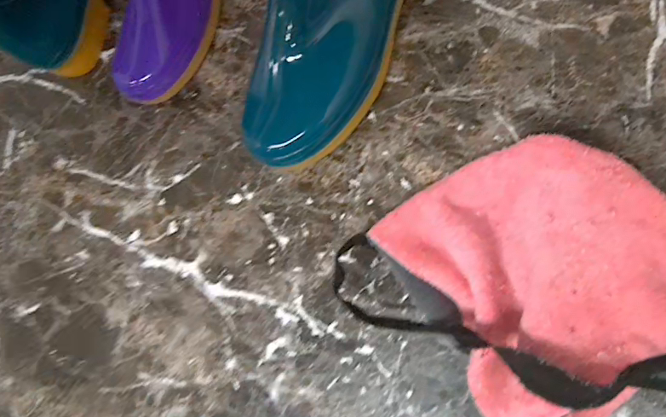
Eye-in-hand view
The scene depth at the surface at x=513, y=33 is 40.0 centimeters.
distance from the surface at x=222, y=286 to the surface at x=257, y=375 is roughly 7.1 centimeters
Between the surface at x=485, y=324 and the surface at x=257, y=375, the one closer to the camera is the surface at x=485, y=324.
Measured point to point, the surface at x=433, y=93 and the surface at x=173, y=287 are 25.7 centimeters apart.
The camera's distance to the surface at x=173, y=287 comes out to 50.4 centimeters.
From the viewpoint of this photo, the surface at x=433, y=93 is 42.4 centimeters away.
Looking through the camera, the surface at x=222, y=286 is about 48.2 centimeters away.
